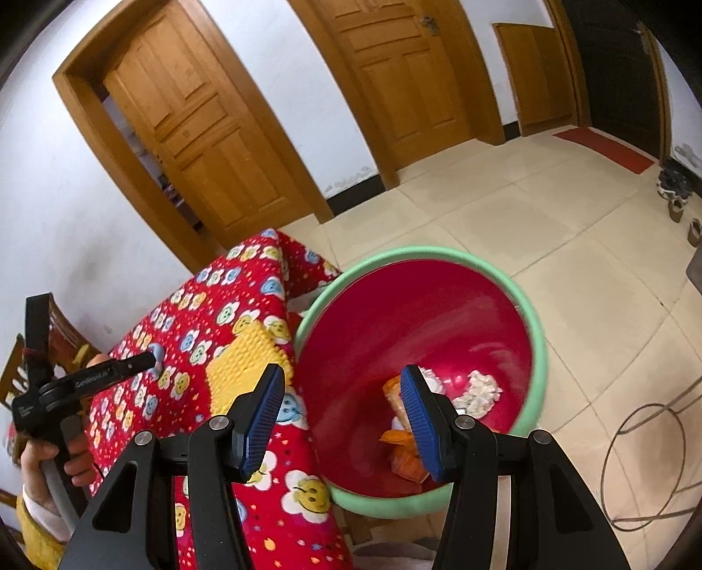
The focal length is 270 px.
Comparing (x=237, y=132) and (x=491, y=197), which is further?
(x=237, y=132)

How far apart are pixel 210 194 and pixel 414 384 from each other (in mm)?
1906

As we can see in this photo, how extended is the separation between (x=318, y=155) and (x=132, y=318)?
1815 millimetres

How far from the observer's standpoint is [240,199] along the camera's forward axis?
1.63m

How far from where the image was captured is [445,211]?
1.18 metres

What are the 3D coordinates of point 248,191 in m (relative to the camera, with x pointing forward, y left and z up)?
(1.589, 0.629, 0.707)

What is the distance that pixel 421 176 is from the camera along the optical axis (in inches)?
58.52

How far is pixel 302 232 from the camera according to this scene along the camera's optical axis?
1.60 metres

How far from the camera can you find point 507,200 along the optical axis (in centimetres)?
103.8

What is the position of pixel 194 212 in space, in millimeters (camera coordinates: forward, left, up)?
(1723, 1125, 653)

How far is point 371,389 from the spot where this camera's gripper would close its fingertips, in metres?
0.27

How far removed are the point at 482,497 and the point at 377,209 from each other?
149.6 centimetres

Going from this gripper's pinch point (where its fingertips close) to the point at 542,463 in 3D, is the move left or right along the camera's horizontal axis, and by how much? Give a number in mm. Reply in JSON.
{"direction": "right", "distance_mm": 56}

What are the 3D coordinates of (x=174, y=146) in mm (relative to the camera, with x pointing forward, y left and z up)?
(1288, 1106, 1000)

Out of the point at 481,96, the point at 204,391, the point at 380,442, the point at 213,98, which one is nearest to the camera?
the point at 204,391

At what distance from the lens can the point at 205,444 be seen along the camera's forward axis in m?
0.06

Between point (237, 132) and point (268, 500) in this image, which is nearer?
point (268, 500)

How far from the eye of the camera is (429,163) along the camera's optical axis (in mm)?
1562

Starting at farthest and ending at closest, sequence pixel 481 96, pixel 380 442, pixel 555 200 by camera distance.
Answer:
pixel 481 96 > pixel 555 200 > pixel 380 442

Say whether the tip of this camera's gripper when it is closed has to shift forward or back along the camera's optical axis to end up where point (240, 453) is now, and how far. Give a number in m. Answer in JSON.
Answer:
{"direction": "back", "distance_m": 0.063}

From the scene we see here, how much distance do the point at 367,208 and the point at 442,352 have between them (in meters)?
1.26

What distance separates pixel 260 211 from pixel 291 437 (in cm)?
175.8

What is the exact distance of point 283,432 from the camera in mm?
177

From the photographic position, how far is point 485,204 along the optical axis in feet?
3.58

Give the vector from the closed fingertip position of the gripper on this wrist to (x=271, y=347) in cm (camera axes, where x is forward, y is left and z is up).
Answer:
(8.9, 6.2, -0.3)

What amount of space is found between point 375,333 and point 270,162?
4.886 ft

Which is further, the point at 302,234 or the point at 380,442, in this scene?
the point at 302,234
